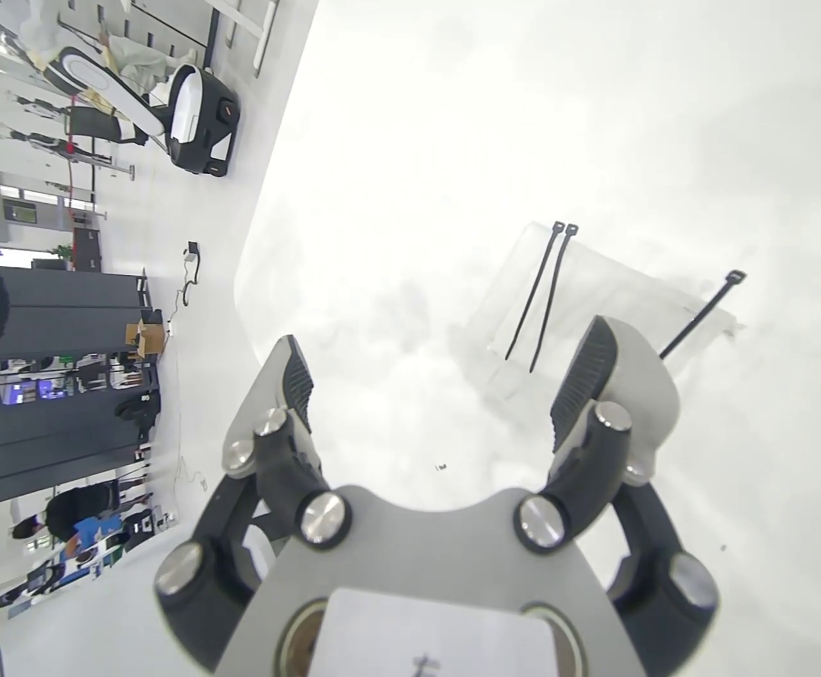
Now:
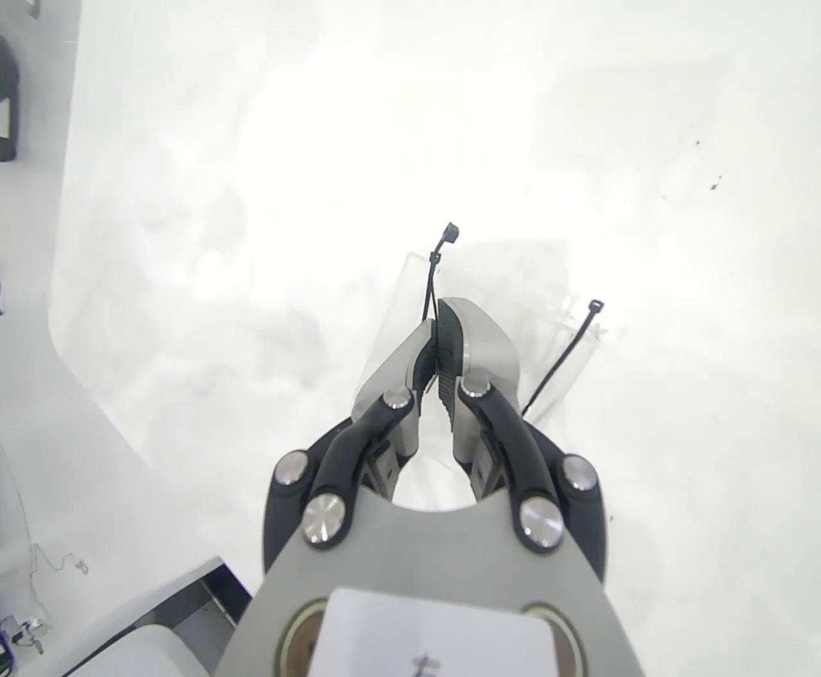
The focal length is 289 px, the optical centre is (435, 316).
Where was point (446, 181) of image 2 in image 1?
[571, 166]
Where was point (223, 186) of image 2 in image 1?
[371, 179]
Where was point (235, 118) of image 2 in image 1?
[389, 125]
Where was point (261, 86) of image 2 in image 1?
[414, 97]
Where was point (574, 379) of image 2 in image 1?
[696, 375]
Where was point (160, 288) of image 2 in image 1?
[311, 259]
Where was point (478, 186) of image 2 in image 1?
[605, 169]
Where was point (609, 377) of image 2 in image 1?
[745, 377]
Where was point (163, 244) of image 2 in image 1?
[319, 225]
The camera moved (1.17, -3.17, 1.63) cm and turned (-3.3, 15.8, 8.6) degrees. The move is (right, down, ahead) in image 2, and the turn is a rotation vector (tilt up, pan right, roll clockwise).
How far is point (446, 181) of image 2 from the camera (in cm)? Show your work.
Match in image 1: (571, 166)
Lens distortion: small
With the camera's turn undone = (571, 166) rotated by (3.3, -15.8, -8.6) degrees = (463, 144)
Shift in y = 144 − 181 = -37 px
Pixels from centre = 144 − 316 = -172 px
Depth = (focal length × move down − pixels from centre × move ahead) / shift = (289 × (-3.17) − (-172) × 1.63) / (-37) = (-916.13 − (-280.36)) / (-37) = -635.77 / (-37) = 17.2 cm
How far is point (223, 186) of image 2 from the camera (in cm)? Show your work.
Match in image 1: (371, 179)
Lens distortion: small
With the camera's turn undone = (371, 179) rotated by (3.3, -15.8, -8.6) degrees = (250, 159)
Shift in x = 250 − 223 = 27 px
Pixels from centre = 250 − 435 = -185 px
Depth = (focal length × move right − pixels from centre × move ahead) / shift = (289 × 1.17 − (-185) × 1.63) / 27 = (338.13 − (-301.55)) / 27 = 639.68 / 27 = 23.7 cm
